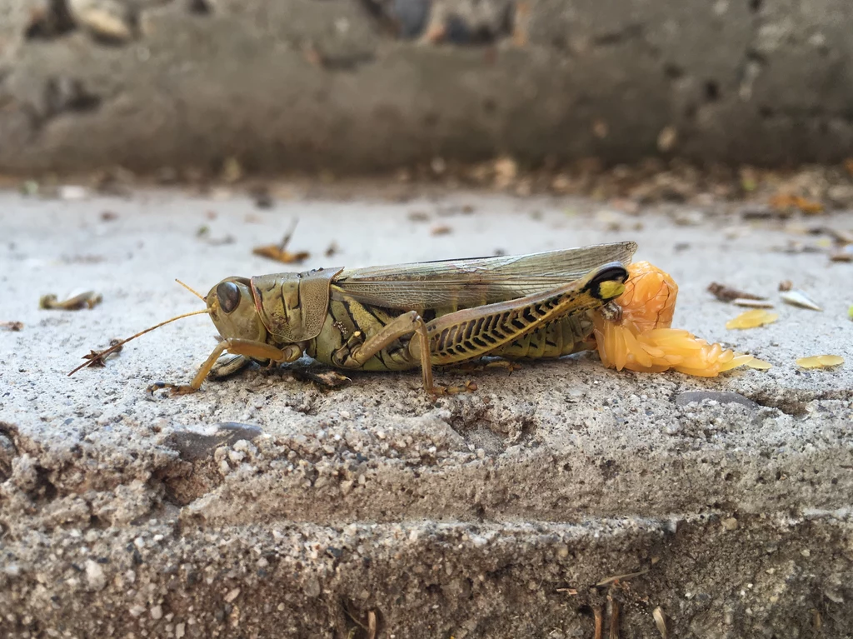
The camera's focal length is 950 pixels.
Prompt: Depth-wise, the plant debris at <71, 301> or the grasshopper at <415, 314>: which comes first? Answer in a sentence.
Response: The grasshopper is in front.

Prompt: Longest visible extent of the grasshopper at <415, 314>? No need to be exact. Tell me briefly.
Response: About 6 cm.

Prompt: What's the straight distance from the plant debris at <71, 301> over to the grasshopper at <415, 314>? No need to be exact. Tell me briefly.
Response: Roughly 6 cm.

